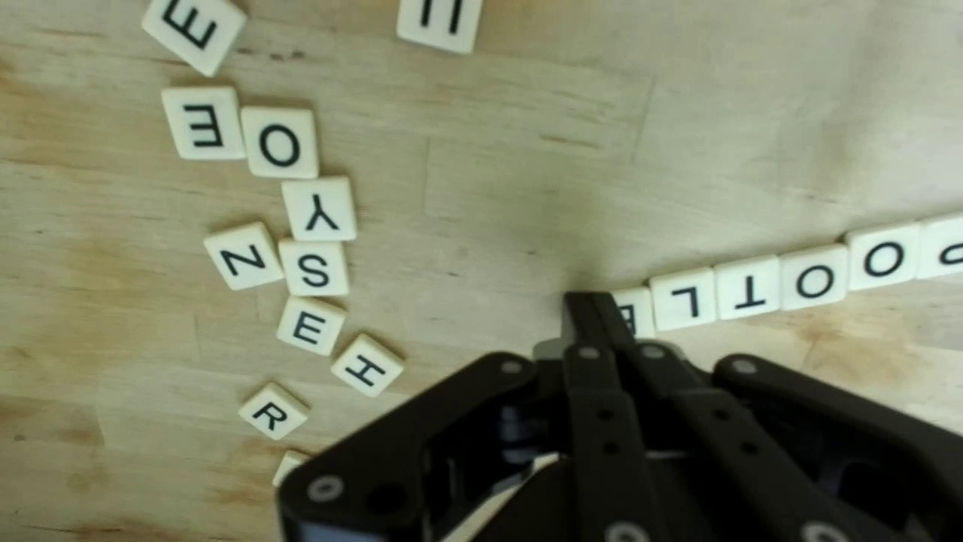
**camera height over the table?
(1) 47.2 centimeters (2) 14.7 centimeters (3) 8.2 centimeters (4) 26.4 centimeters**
2

